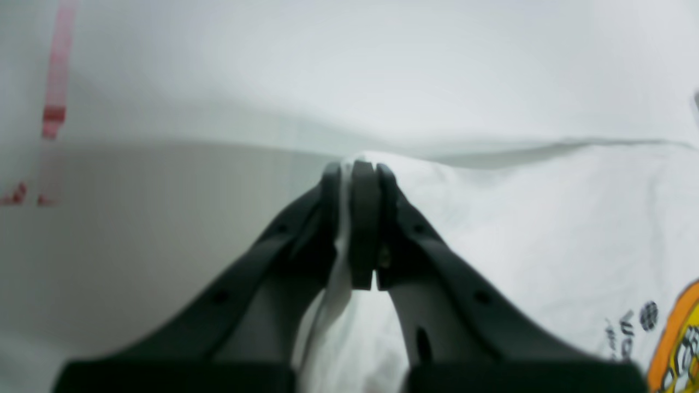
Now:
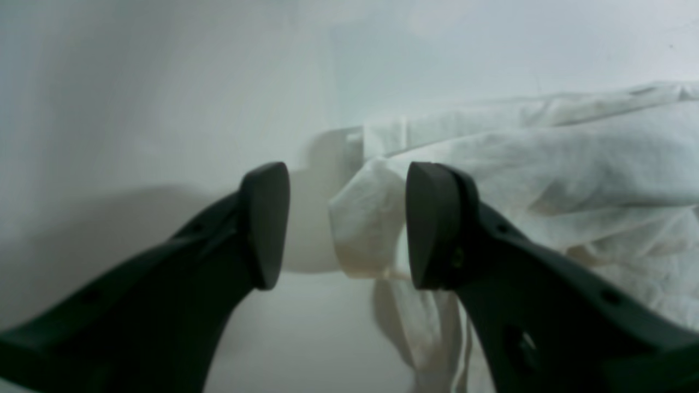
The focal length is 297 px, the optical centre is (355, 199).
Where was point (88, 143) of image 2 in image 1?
out of view
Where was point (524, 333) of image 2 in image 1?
on the gripper
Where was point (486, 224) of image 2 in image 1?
on the gripper
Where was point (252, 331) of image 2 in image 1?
out of view
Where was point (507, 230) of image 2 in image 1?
on the gripper
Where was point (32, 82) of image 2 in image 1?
out of view
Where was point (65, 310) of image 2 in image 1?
on the gripper
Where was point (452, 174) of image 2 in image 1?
on the gripper
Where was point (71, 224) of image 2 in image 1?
out of view
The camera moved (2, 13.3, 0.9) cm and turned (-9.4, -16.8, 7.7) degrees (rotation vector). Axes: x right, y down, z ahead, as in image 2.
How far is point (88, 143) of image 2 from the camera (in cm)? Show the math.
Same point in image 1: out of view, so can't triangulate
Depth ≈ 16.8 cm
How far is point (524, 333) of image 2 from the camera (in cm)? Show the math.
Same point in image 1: it moves with the camera, so can't triangulate
Depth ≈ 6.8 cm
